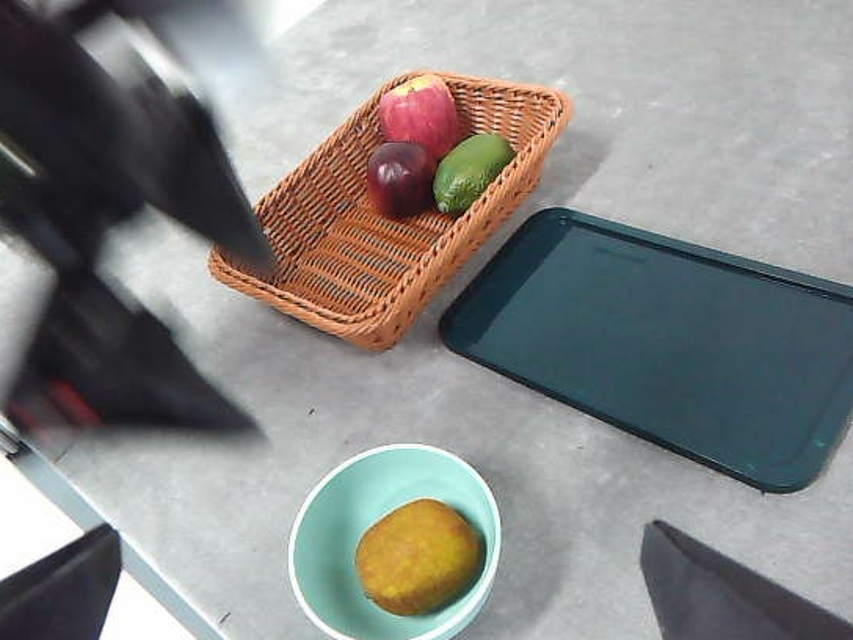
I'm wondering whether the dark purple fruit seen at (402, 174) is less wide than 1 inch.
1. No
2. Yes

1

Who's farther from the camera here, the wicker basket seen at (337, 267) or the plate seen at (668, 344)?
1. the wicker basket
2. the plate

1

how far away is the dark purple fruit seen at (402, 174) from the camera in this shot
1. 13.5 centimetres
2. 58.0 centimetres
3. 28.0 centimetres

2

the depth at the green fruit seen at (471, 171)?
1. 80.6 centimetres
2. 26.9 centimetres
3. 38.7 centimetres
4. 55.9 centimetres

4

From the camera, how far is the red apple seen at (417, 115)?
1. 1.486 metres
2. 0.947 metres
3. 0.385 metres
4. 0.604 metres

4

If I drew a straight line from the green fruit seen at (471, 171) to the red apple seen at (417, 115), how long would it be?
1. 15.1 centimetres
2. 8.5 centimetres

2

